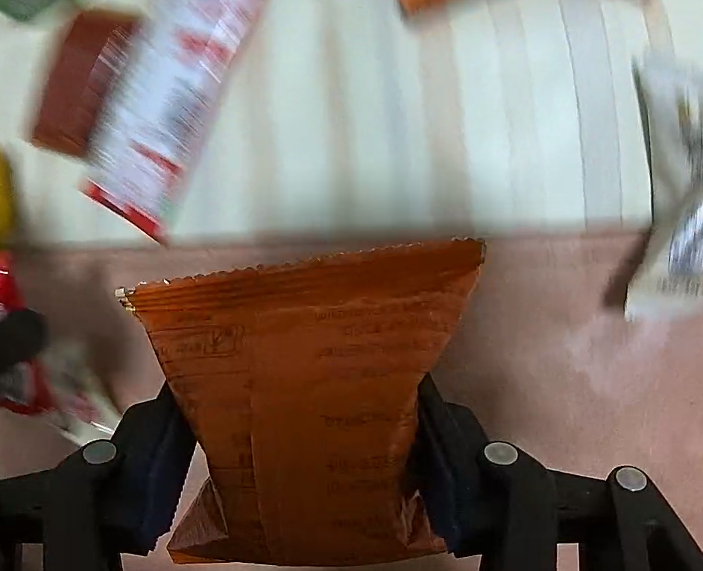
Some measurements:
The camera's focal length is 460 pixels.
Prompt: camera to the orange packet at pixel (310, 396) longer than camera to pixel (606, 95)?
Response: no

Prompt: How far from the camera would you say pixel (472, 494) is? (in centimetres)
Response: 7.3 cm

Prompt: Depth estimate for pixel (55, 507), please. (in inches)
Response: 2.2 in

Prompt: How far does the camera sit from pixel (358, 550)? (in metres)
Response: 0.088 m

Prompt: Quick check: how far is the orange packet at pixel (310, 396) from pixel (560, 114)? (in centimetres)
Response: 13.5 cm

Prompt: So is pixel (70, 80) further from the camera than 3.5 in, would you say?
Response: yes

